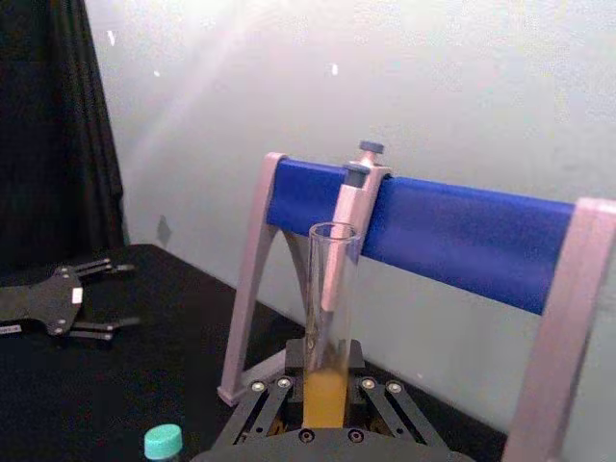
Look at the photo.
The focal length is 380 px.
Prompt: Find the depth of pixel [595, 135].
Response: The depth is 29.0 cm.

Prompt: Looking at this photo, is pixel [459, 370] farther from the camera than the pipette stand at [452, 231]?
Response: Yes.

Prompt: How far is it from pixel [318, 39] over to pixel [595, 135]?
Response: Looks like 30.5 cm.

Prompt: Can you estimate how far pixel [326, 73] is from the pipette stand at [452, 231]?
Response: 28.0 cm

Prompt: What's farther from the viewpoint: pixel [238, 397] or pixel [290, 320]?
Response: Pixel [290, 320], it's more distant.

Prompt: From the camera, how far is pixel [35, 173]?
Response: It's 85.5 cm away.

